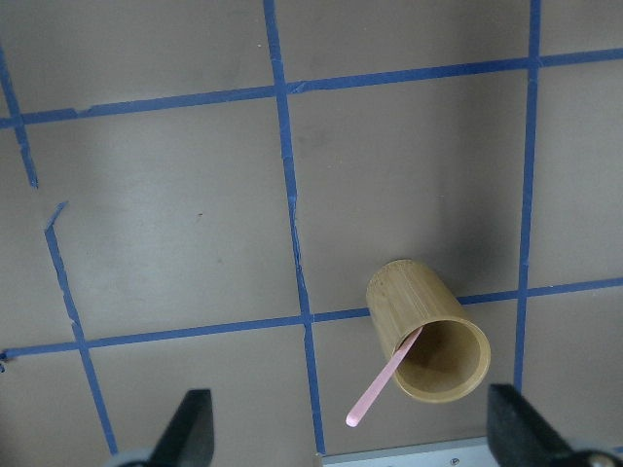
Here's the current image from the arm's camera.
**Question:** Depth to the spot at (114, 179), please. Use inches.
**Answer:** 17.2 inches, roughly.

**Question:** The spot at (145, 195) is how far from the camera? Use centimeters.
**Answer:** Approximately 44.3 centimeters.

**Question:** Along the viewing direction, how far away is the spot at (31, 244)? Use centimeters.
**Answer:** About 45.2 centimeters.

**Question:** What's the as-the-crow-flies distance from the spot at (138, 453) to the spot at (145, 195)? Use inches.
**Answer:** Close to 12.6 inches.

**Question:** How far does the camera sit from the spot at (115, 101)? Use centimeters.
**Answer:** It's 41.5 centimeters away.

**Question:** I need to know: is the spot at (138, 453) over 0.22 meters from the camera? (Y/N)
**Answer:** Y

